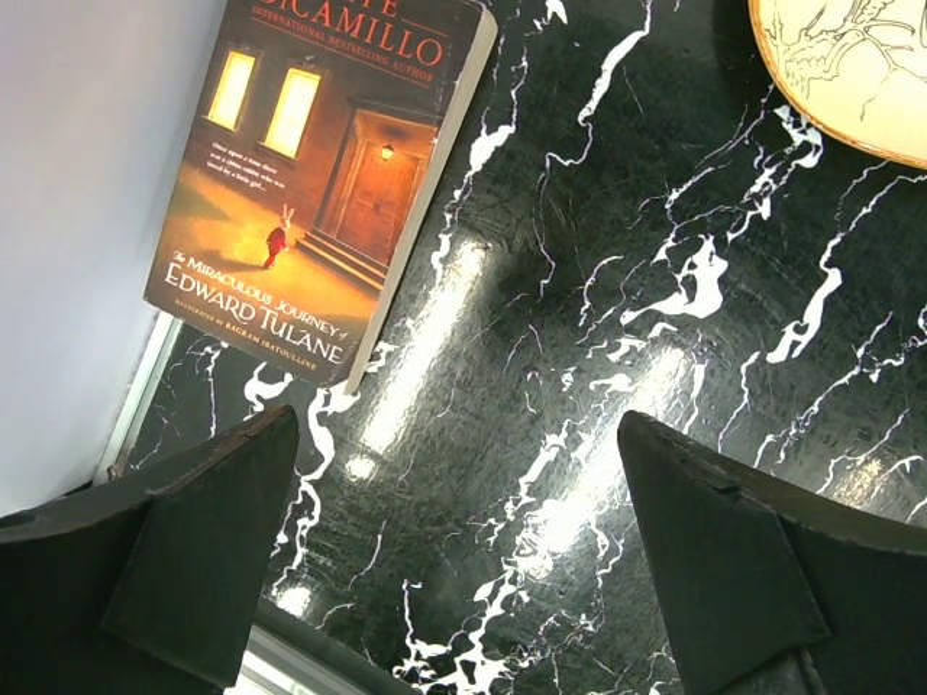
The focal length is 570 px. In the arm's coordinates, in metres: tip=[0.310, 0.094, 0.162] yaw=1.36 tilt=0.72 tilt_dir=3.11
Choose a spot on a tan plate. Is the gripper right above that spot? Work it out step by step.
Tan plate: pixel (845, 58)
Where the gripper would land: (505, 345)
Error right in the picture ~ 0.143 m
Error up in the picture ~ 0.132 m
Picture right, in the arm's axes = (cos(yaw), sin(yaw)) = (cos(1.36), sin(1.36)) = (0.209, 0.978)
Picture up, in the arm's axes = (-sin(yaw), cos(yaw)) = (-0.978, 0.209)
Move = error right * picture right + error up * picture up = 0.143 * (0.209, 0.978) + 0.132 * (-0.978, 0.209) = (-0.099, 0.167) m
New position = tip + move = (0.310, 0.094) + (-0.099, 0.167) = (0.211, 0.261) m
Distance to move = sqrt((-0.099)**2 + 0.167**2) = 0.194 m
Lined up (within 0.02 m)? 0.194 >= 0.02, so no
